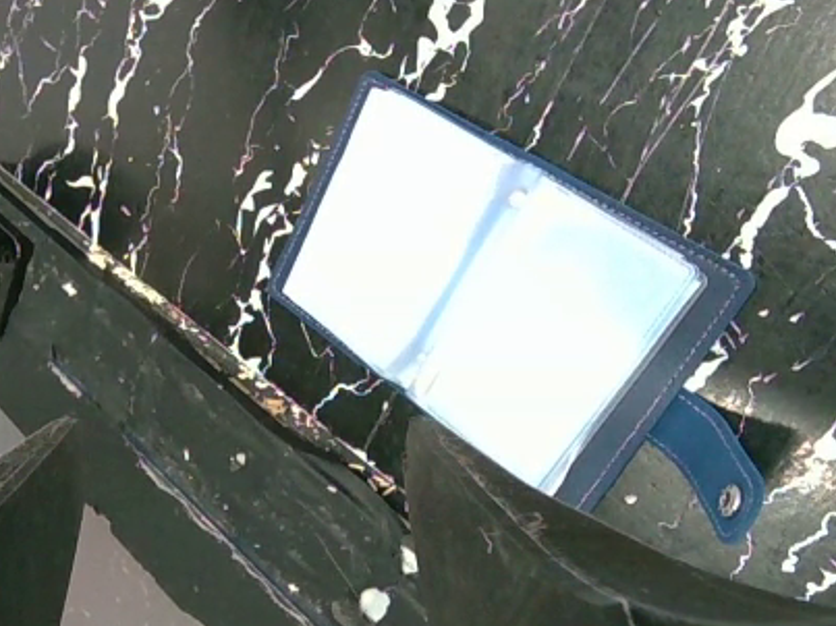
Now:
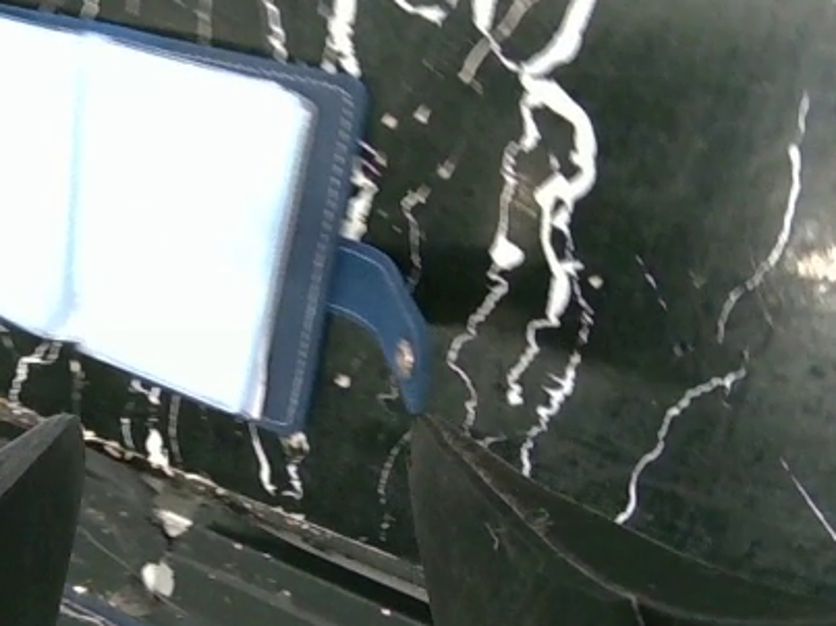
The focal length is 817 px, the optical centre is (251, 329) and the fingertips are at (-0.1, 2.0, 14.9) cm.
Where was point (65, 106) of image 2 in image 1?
[483, 210]
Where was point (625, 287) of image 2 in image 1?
out of view
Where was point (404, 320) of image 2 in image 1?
[738, 470]
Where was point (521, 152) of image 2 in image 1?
out of view
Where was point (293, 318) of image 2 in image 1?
[613, 435]
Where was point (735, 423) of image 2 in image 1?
out of view
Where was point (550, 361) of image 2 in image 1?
[835, 547]
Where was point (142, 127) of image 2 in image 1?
[545, 247]
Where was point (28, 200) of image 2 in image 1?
[414, 266]
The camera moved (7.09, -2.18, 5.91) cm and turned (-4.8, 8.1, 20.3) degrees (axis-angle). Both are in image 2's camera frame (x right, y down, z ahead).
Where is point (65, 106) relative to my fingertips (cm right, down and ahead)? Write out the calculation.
In image 1: (483, 210)
Lens distortion: small
Corrected for the turn = (483, 210) rotated by (4.8, -8.1, -20.3) degrees = (301, 91)
Disparity in x = 301 - 65 = 236 px
Pixels from centre = 301 - 251 = 50 px
Depth = (focal length · move right - pixels from centre · move ahead) / disparity = (817 · 7.09 - 50 · 5.91) / 236 = (5792.53 - 295.5) / 236 = 5497.03 / 236 = 23.3 cm
Right of the camera = (x - centre x) · depth / focal length = (65 - 251) · 23.3 / 817 = -5.3 cm
Down from the camera = (y - centre y) · depth / focal length = (106 - 329) · 23.3 / 817 = -6.4 cm
Offset = (right, down, depth) - fingertips = (-5.3, -6.4, 23.3) - (-0.1, 2.0, 14.9) = (-5.2, -8.4, 8.4) cm
Is that point where the fingertips would close? no
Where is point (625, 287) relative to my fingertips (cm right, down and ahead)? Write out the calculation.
In image 1: out of view, so can't triangulate
Depth ≈ 18.9 cm
Right of the camera = (x - centre x) · depth / focal length = (625 - 251) · 18.9 / 817 = 8.7 cm
Down from the camera = (y - centre y) · depth / focal length = (287 - 329) · 18.9 / 817 = -1.0 cm
Offset = (right, down, depth) - fingertips = (8.7, -1.0, 18.9) - (-0.1, 2.0, 14.9) = (8.8, -3.0, 4.0) cm
Is that point where the fingertips would close? no
